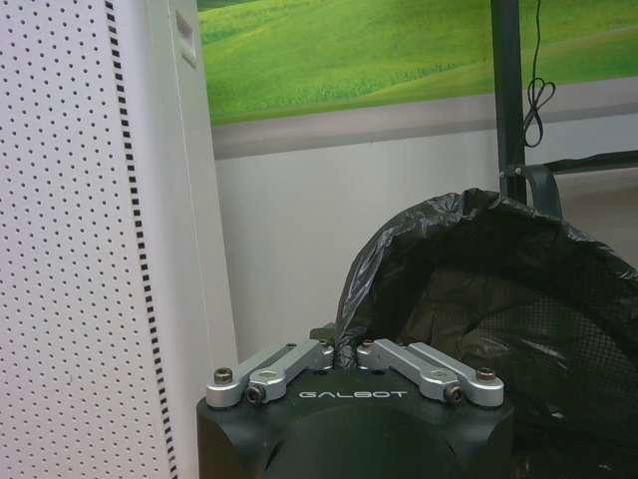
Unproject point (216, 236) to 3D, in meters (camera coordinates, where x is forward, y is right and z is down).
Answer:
(0.729, -0.192, -0.020)

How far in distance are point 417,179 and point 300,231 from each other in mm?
321

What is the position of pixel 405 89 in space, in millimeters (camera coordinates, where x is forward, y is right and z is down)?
(951, 208, -384)

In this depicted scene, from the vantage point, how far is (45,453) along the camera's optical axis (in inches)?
20.84

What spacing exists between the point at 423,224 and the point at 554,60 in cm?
96.2

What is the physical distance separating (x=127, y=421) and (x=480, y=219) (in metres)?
0.515

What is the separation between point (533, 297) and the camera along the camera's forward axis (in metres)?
0.277

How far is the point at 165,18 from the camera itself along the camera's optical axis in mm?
569

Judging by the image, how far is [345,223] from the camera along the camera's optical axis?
0.999m

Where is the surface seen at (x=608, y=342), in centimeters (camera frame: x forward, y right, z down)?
(26.3, 19.6, 6.5)

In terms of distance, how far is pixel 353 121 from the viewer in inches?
38.09

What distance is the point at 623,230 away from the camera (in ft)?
3.122

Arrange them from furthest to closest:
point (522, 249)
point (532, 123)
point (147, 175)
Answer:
point (532, 123)
point (147, 175)
point (522, 249)

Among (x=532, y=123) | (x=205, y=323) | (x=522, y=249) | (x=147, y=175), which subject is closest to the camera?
(x=522, y=249)

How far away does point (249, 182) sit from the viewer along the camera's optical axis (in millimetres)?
1002

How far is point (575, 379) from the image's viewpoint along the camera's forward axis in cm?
27.0

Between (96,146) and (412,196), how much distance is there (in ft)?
2.335

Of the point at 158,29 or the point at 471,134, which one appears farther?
the point at 471,134

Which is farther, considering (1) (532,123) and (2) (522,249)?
(1) (532,123)

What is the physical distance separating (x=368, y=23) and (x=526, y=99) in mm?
412

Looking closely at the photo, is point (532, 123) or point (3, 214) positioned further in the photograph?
point (532, 123)

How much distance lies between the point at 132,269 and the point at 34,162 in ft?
0.595

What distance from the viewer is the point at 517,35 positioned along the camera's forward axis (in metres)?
0.793
